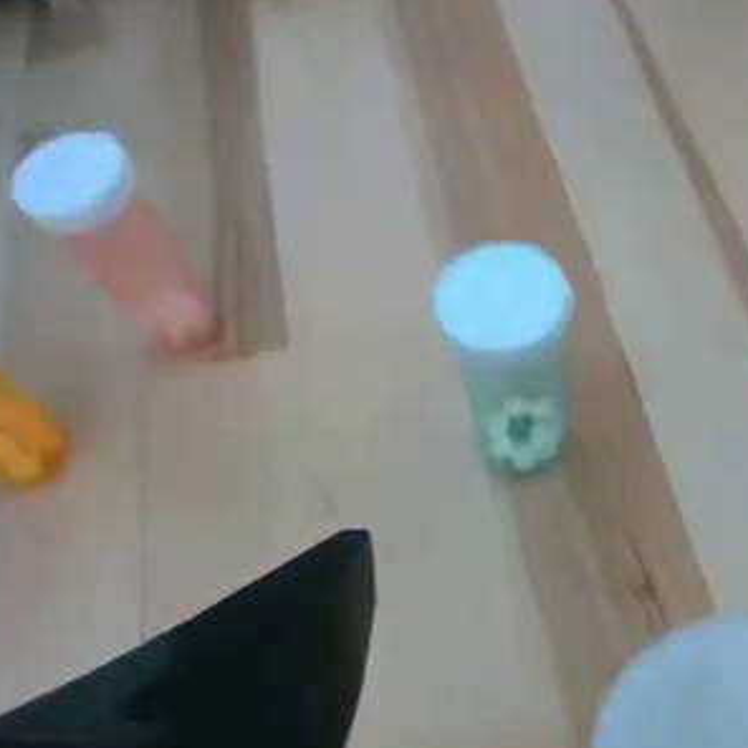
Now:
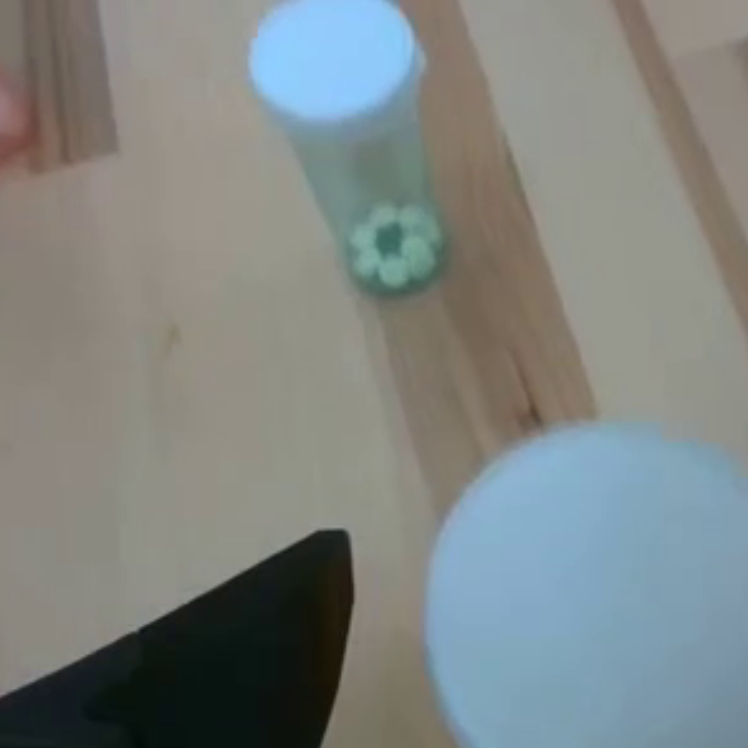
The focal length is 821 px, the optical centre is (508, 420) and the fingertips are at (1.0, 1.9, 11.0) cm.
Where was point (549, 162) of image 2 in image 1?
[657, 362]
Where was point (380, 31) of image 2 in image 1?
[541, 281]
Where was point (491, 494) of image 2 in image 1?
[637, 682]
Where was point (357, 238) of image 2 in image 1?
[493, 427]
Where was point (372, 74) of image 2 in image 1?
[533, 315]
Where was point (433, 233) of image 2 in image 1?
[557, 423]
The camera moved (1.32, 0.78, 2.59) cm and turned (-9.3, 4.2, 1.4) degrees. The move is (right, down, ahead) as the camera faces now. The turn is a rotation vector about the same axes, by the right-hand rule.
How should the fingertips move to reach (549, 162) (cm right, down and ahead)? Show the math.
Match in image 1: (657, 362)
Lens distortion: small
Without the rotation = (657, 362) rotated by (9.3, -4.2, -1.4) degrees = (595, 224)
Disparity in y = 224 - 162 = 62 px
Pixels from centre = 224 - 420 = -196 px
Depth = (focal length · move down - pixels from centre · move ahead) / disparity = (821 · 0.78 - (-196) · 2.59) / 62 = (640.38 - (-507.64)) / 62 = 1148.02 / 62 = 18.5 cm
Right of the camera = (x - centre x) · depth / focal length = (549 - 508) · 18.5 / 821 = 0.9 cm
Down from the camera = (y - centre y) · depth / focal length = (162 - 420) · 18.5 / 821 = -5.8 cm
From the fingertips = (right, down, depth) - fingertips = (0.9, -5.8, 18.5) - (1.0, 1.9, 11.0) = (-0.1, -7.7, 7.5) cm
Between the fingers? no
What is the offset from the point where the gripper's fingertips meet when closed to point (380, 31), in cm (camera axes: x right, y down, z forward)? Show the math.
Match in image 1: (541, 281)
Lens distortion: small
Without the rotation = (541, 281) rotated by (9.3, -4.2, -1.4) degrees = (476, 139)
Disparity in y = 139 - 31 = 108 px
Pixels from centre = 139 - 420 = -281 px
Depth = (focal length · move down - pixels from centre · move ahead) / disparity = (821 · 0.78 - (-281) · 2.59) / 108 = (640.38 - (-727.79)) / 108 = 1368.17 / 108 = 12.7 cm
Right of the camera = (x - centre x) · depth / focal length = (380 - 508) · 12.7 / 821 = -2.0 cm
Down from the camera = (y - centre y) · depth / focal length = (31 - 420) · 12.7 / 821 = -6.0 cm
From the fingertips = (right, down, depth) - fingertips = (-2.0, -6.0, 12.7) - (1.0, 1.9, 11.0) = (-3.0, -7.9, 1.7) cm
Between the fingers? no
